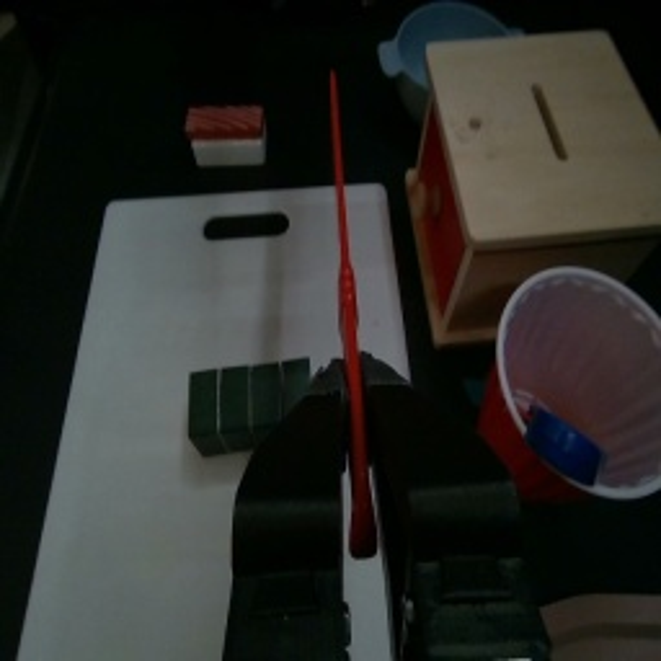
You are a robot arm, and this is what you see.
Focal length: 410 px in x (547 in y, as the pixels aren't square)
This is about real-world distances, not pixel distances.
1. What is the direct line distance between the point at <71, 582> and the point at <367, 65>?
0.448 meters
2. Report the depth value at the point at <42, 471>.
0.285 meters
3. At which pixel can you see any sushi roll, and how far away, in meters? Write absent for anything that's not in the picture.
<272, 401>, 0.268 meters
